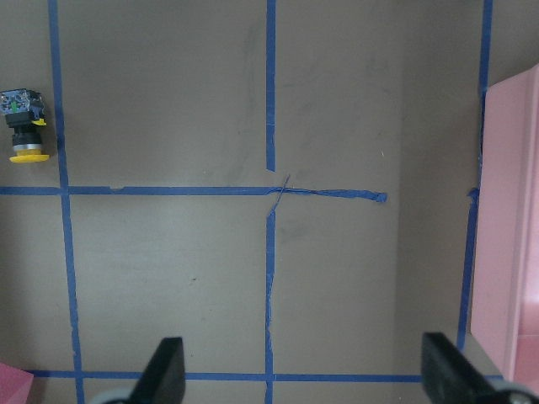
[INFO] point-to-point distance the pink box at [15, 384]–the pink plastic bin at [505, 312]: 56.3 centimeters
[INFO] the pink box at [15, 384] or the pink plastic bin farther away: the pink box
